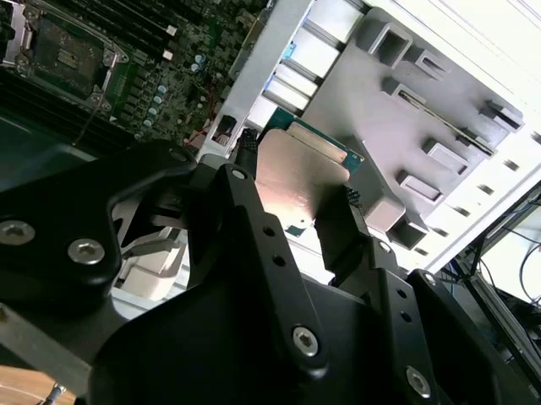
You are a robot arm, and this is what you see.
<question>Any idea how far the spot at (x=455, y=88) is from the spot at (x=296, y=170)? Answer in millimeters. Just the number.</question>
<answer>301</answer>
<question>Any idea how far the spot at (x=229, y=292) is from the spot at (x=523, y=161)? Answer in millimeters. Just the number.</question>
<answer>468</answer>
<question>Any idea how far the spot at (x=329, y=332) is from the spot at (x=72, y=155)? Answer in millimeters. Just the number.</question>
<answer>381</answer>
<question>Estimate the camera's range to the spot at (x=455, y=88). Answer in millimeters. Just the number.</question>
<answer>354</answer>
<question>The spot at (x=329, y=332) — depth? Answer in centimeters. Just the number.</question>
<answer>7.5</answer>
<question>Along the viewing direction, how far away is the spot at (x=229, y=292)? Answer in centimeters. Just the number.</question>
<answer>7.4</answer>
